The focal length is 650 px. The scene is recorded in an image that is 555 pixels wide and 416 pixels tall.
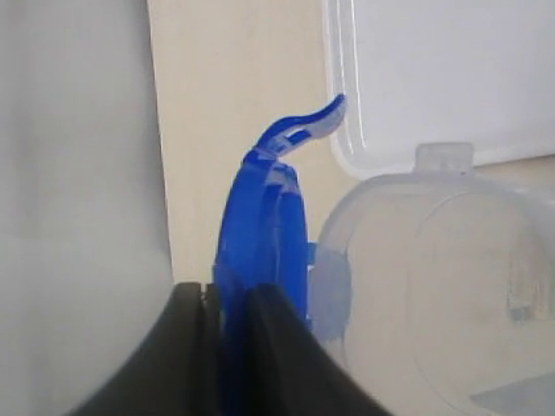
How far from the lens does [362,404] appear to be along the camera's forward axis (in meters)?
0.079

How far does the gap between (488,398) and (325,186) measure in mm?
154

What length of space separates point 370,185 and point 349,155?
25 millimetres

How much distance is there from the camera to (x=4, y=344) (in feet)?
1.507

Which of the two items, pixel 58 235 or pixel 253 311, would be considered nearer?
pixel 253 311

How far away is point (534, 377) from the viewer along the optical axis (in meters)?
0.312

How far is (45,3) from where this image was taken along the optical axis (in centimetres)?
53.0

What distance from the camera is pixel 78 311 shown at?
50.1 centimetres

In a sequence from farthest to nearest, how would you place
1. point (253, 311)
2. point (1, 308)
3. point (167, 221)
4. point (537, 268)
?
point (167, 221) → point (1, 308) → point (537, 268) → point (253, 311)

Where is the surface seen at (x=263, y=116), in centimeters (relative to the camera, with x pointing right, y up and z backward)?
(-1.0, 6.5, -46.1)

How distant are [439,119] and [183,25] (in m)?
0.270

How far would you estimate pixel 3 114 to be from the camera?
1.606 ft

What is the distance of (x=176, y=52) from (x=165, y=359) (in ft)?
1.600

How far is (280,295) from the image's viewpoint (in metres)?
0.111

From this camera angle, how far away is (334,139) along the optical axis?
1.320 ft

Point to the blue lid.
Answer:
(259, 231)

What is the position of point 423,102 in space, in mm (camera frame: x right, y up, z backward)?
(79, 57, -357)

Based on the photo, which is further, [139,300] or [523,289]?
[139,300]
